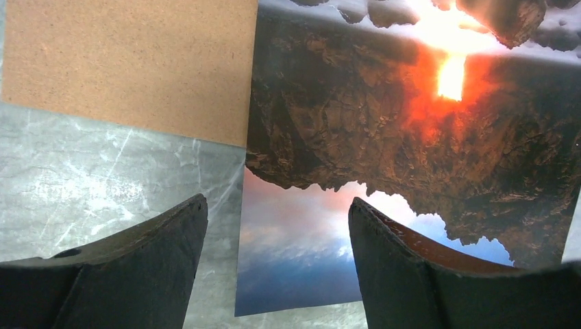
Is pixel (192, 172) farther from the camera than the board located at (130, 62), or is it the other way around? Tell me briefly. Probably pixel (192, 172).
depth check: pixel (261, 22) vs pixel (518, 201), which is farther
Answer in a sentence. The farther one is pixel (518, 201).
camera to pixel (414, 81) distance pls
Answer in a sentence. The depth is 8.3in.
Find the distance between pixel (371, 216) and the camera. Tell me briefly. Somewhere near 4.4in.
depth from camera for pixel (542, 14)
Tell me briefly. Approximately 8.8in.
